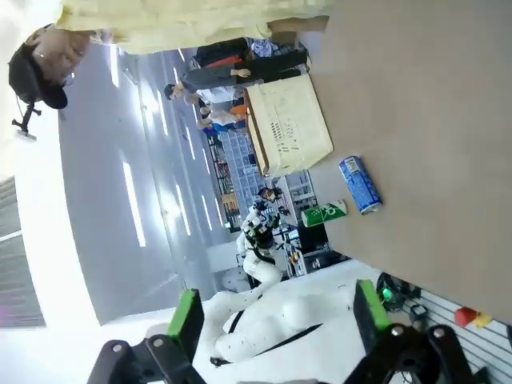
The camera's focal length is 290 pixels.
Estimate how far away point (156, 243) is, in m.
3.771
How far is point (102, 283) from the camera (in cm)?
232.9
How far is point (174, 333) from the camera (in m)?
0.096
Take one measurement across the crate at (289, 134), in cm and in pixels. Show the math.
Actual size: about 27.5 cm
Edge pixels: (275, 82), (298, 169)
Size in the image = sqrt((298 - 275)^2 + (169 - 82)^2) = 90 px
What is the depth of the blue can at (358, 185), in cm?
63.8
